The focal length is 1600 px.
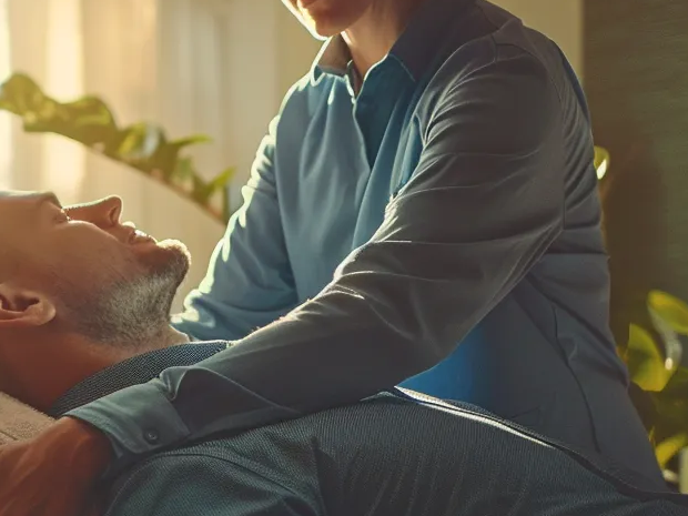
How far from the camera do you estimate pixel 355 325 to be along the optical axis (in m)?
1.29

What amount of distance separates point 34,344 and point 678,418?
74.3 inches

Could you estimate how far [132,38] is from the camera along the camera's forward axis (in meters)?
4.13

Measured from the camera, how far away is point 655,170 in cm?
340

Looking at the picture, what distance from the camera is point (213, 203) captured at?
13.3 feet

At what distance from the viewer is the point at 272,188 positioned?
79.3 inches

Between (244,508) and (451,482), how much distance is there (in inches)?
7.5

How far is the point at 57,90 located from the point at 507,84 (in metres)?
2.61

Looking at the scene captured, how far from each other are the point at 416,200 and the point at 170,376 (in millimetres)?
317

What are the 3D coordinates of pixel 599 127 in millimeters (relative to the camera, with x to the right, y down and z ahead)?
(537, -277, 3496)

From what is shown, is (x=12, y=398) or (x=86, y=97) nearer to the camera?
(x=12, y=398)

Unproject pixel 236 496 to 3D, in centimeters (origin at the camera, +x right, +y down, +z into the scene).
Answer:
(-8, 17, 116)

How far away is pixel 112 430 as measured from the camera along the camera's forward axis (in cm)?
119

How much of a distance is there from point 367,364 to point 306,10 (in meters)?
0.63

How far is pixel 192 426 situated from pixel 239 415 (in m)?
0.04

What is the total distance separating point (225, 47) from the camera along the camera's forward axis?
4.30 meters

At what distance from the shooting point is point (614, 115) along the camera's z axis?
3460mm

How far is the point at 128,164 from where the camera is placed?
3.58 metres

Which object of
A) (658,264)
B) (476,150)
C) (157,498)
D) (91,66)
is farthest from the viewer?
(91,66)

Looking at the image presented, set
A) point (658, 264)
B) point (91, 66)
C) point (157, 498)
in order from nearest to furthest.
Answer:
point (157, 498) → point (658, 264) → point (91, 66)

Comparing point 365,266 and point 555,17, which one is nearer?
point 365,266

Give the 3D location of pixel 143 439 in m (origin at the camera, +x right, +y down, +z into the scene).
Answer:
(-0.15, 0.14, 1.20)

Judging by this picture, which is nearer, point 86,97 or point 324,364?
point 324,364
